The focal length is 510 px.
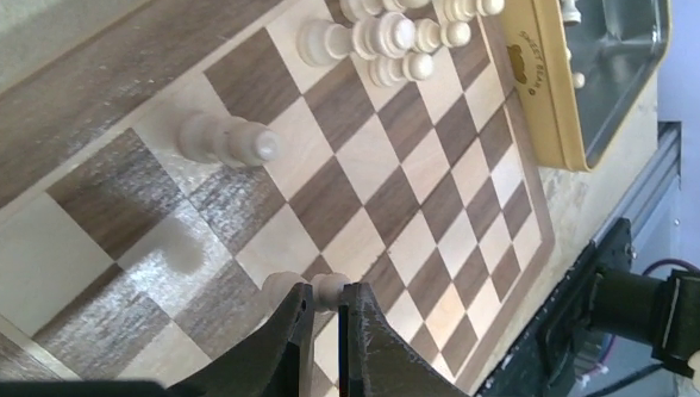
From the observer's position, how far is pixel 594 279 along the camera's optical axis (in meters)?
0.481

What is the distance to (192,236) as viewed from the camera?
179 mm

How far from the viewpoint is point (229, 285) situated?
191mm

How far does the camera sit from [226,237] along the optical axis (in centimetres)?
18.8

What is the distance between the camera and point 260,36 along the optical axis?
0.611ft

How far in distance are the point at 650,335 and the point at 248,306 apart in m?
0.394

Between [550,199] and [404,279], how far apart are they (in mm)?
222

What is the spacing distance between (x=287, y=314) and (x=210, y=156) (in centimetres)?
7.2

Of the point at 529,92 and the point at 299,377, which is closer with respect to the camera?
the point at 299,377

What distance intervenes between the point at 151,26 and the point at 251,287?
0.098m

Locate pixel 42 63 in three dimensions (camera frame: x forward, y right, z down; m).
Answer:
(0.145, -0.086, -0.038)

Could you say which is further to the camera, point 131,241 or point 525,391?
point 525,391

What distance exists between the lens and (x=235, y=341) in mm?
196

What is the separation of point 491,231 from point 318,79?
0.164m

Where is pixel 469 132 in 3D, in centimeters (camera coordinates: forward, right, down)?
(28.5, 6.7, -3.6)

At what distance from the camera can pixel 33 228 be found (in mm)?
145

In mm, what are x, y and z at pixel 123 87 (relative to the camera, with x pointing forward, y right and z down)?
(157, -69, -33)

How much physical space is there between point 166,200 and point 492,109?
19.9 cm

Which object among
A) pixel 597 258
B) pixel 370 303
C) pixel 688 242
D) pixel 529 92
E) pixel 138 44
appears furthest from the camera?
pixel 688 242

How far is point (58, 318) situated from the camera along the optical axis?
152 mm

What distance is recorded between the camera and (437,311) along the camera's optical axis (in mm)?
289

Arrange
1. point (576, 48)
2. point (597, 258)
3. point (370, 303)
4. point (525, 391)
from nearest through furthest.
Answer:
point (370, 303), point (576, 48), point (525, 391), point (597, 258)

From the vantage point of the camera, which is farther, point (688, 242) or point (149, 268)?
point (688, 242)
